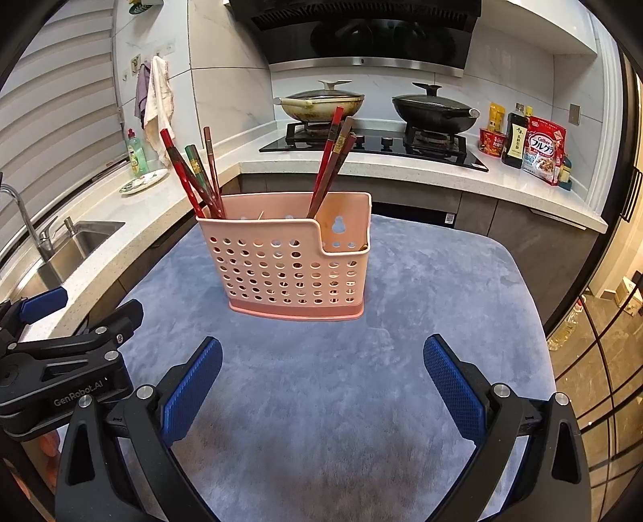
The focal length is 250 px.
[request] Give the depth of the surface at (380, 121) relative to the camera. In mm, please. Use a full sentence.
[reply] The camera sees the surface at (380, 121) at a depth of 995 millimetres.
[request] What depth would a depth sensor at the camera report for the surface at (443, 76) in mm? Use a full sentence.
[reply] From the viewpoint of this photo, the surface at (443, 76) is 769 millimetres away.
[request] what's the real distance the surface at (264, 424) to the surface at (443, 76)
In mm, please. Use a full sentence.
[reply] In the real scene, the surface at (264, 424) and the surface at (443, 76) are separated by 1316 millimetres, point to point.
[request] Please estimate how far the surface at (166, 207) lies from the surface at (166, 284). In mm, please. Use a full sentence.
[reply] The vector from the surface at (166, 207) to the surface at (166, 284) has a length of 228 millimetres.
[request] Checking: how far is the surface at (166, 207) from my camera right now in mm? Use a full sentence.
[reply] The camera is separated from the surface at (166, 207) by 487 millimetres.
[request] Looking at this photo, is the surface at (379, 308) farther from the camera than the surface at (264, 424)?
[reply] Yes
